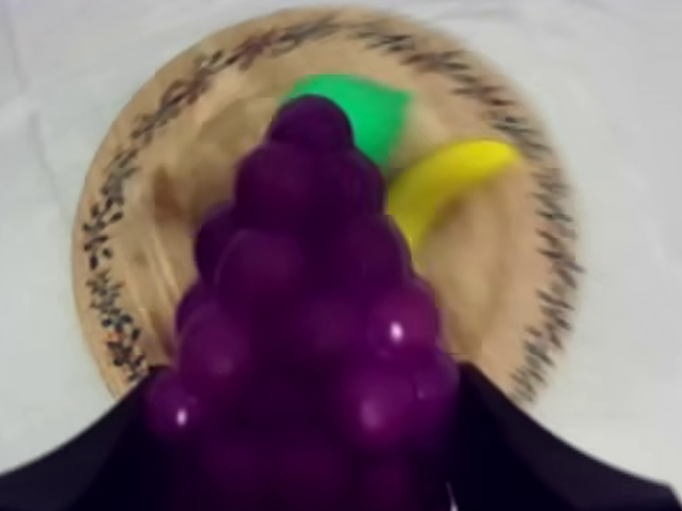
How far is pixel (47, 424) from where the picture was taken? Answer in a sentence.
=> It's about 305 mm away.
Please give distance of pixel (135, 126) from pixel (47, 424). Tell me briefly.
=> Close to 192 mm.
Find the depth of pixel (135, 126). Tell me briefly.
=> Somewhere near 323 mm.
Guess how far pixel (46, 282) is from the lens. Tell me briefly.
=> Roughly 316 mm from the viewpoint.
